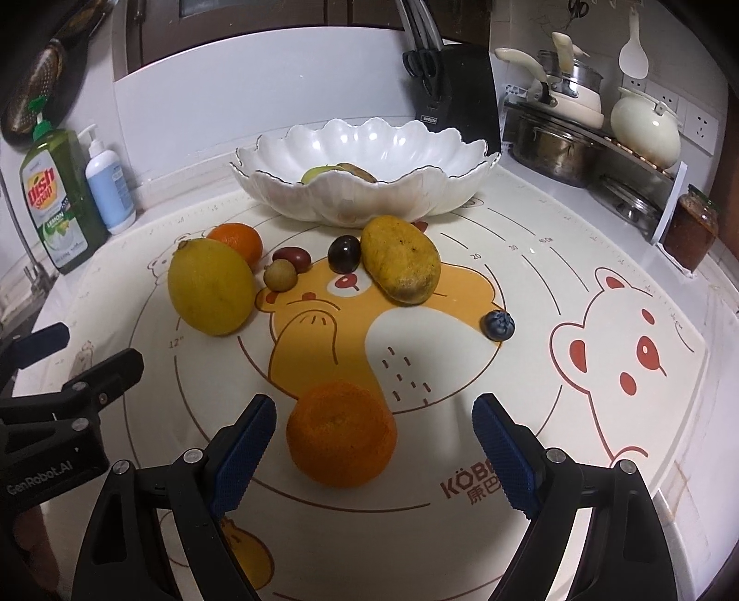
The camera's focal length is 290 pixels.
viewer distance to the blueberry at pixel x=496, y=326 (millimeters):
161
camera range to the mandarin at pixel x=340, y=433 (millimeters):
96
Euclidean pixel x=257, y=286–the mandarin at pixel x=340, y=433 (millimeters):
145
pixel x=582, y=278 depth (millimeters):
218
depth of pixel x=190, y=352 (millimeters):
160
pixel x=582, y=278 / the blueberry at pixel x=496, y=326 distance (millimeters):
145
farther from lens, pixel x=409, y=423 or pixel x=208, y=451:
pixel x=409, y=423
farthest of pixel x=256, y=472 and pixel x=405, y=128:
pixel x=405, y=128
